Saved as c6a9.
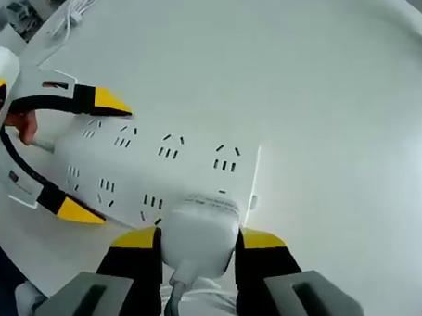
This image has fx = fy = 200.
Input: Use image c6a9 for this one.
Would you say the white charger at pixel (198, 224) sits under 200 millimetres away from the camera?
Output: yep
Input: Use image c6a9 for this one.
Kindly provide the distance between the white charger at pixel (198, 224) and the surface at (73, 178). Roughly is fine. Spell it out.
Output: one hundred forty-four millimetres
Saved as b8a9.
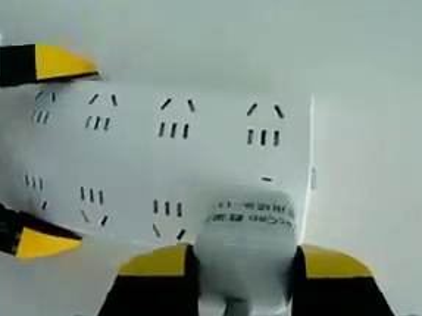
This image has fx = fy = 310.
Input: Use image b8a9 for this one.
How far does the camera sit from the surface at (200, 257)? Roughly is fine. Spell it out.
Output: one hundred four millimetres
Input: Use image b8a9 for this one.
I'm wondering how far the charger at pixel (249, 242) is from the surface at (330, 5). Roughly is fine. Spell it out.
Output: one hundred fifty-six millimetres
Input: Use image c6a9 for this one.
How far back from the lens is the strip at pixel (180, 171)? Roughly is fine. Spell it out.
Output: one hundred forty-eight millimetres
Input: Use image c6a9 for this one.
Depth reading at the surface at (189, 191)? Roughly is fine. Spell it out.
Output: one hundred forty-five millimetres
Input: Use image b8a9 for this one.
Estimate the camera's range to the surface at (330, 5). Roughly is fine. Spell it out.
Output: one hundred seventy millimetres
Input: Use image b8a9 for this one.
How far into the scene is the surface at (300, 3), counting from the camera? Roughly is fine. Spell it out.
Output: one hundred seventy-three millimetres
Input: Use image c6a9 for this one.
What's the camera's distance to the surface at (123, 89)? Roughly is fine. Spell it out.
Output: two hundred fifteen millimetres
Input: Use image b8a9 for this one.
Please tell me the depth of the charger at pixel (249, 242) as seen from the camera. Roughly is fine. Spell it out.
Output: one hundred two millimetres
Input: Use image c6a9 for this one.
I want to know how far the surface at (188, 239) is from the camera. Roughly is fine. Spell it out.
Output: ninety-three millimetres
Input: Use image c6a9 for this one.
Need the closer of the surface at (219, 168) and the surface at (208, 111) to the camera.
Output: the surface at (219, 168)
